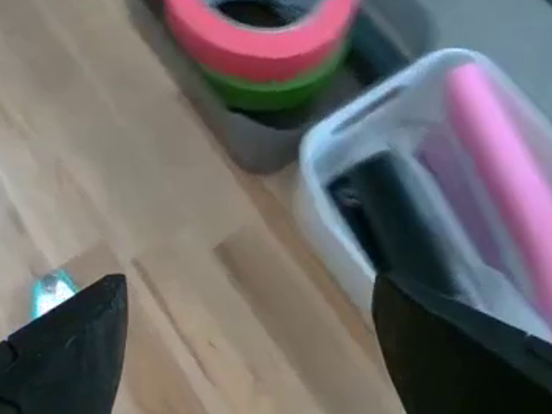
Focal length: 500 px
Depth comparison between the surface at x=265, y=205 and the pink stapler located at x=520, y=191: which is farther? the surface at x=265, y=205
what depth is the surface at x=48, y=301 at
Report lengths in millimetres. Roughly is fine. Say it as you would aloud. two hundred eighty-nine millimetres
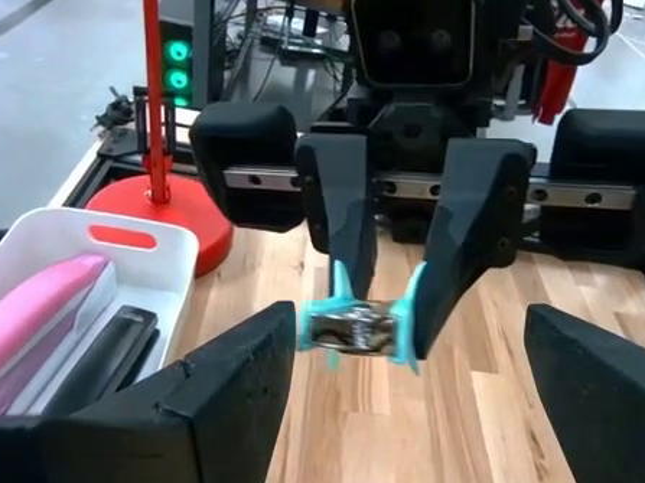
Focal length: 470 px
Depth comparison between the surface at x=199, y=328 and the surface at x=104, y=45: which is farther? the surface at x=104, y=45
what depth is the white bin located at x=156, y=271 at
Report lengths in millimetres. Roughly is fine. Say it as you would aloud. four hundred forty-four millimetres
